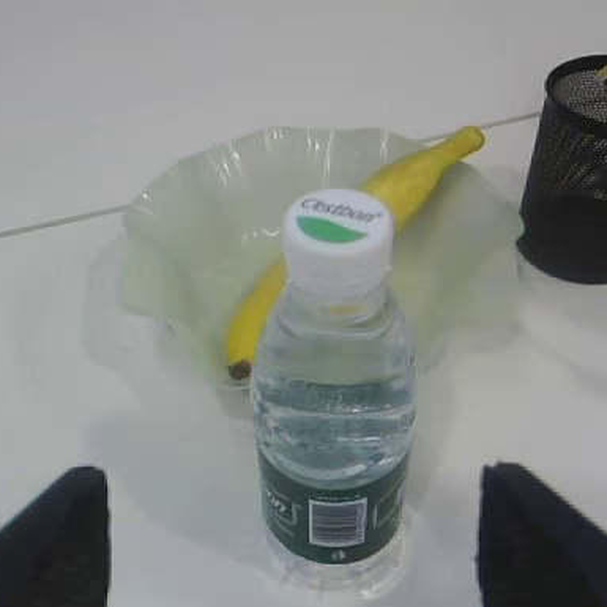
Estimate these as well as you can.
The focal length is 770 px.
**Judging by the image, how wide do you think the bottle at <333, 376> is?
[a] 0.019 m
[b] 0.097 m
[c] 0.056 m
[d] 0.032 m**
[c] 0.056 m

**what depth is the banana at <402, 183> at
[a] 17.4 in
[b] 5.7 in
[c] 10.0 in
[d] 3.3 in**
[a] 17.4 in

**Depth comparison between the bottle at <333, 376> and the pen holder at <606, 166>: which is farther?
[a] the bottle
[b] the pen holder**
[b] the pen holder

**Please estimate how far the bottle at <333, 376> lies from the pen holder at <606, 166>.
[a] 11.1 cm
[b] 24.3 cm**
[b] 24.3 cm

